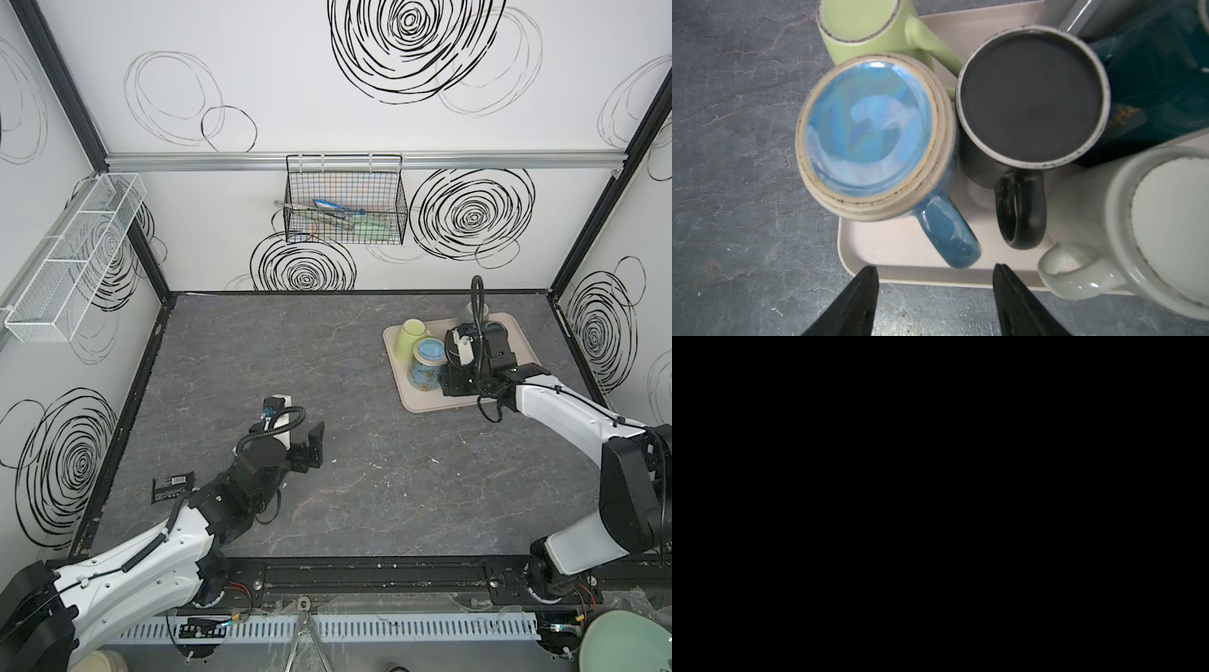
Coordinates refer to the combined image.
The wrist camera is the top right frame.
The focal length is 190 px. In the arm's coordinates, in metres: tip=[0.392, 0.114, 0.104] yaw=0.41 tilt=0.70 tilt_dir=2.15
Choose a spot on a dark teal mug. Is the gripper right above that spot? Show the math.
Dark teal mug: pixel (1150, 73)
Where the gripper would land: (949, 245)
Gap right in the picture ≈ 0.111 m
Gap up in the picture ≈ 0.094 m
Picture right, in the arm's axes = (cos(yaw), sin(yaw)) = (cos(0.41), sin(0.41)) = (0.917, 0.399)
Picture up, in the arm's axes = (-sin(yaw), cos(yaw)) = (-0.399, 0.917)
Move = gap right × picture right + gap up × picture up = 0.111 × (0.917, 0.399) + 0.094 × (-0.399, 0.917) = (0.064, 0.130) m
Goal = tip + move = (0.392, 0.114) + (0.064, 0.130) = (0.456, 0.244) m
Length of the move = √(0.064² + 0.130²) = 0.145 m
Lined up (within 0.02 m)? 0.145 ≥ 0.02, so no
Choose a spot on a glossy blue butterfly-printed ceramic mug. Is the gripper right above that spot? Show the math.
Glossy blue butterfly-printed ceramic mug: pixel (875, 136)
Where the gripper would land: (949, 245)
Gap right in the picture ≈ -0.026 m
Gap up in the picture ≈ 0.060 m
Picture right, in the arm's axes = (cos(yaw), sin(yaw)) = (cos(0.41), sin(0.41)) = (0.917, 0.399)
Picture up, in the arm's axes = (-sin(yaw), cos(yaw)) = (-0.399, 0.917)
Move = gap right × picture right + gap up × picture up = -0.026 × (0.917, 0.399) + 0.060 × (-0.399, 0.917) = (-0.048, 0.045) m
Goal = tip + move = (0.392, 0.114) + (-0.048, 0.045) = (0.344, 0.159) m
Length of the move = √((-0.048)² + 0.045²) = 0.066 m
Lined up (within 0.02 m)? 0.066 ≥ 0.02, so no
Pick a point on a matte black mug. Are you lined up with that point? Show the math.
Matte black mug: pixel (1031, 101)
Where the gripper would land: (949, 245)
Gap right in the picture ≈ 0.053 m
Gap up in the picture ≈ 0.084 m
Picture right, in the arm's axes = (cos(yaw), sin(yaw)) = (cos(0.41), sin(0.41)) = (0.917, 0.399)
Picture up, in the arm's axes = (-sin(yaw), cos(yaw)) = (-0.399, 0.917)
Move = gap right × picture right + gap up × picture up = 0.053 × (0.917, 0.399) + 0.084 × (-0.399, 0.917) = (0.015, 0.098) m
Goal = tip + move = (0.392, 0.114) + (0.015, 0.098) = (0.407, 0.212) m
Length of the move = √(0.015² + 0.098²) = 0.099 m
Lined up (within 0.02 m)? 0.099 ≥ 0.02, so no
